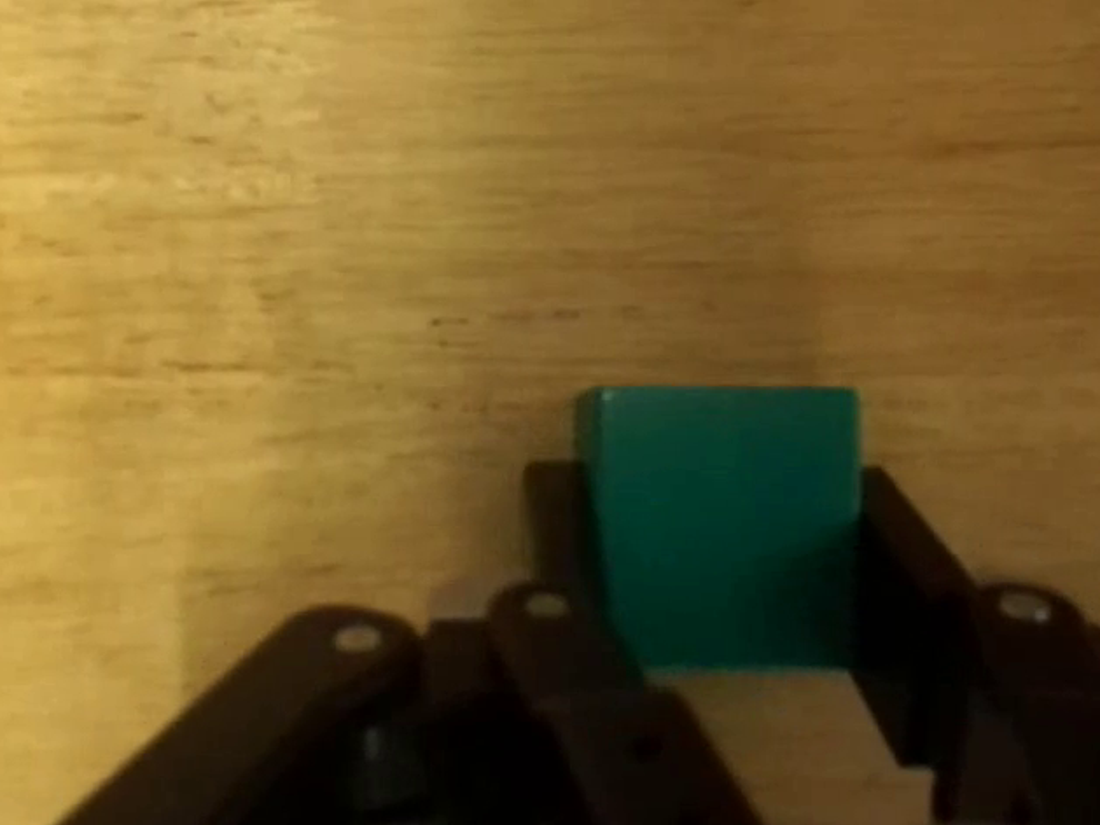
Question: What's the grasp width for the tiny green block?
Options: 0.3 in | 1.2 in | 0.6 in
Answer: 1.2 in

Question: I'd like the distance from the camera to the tiny green block.
Options: 9.1 in | 13.8 in | 6.0 in | 3.9 in
Answer: 6.0 in

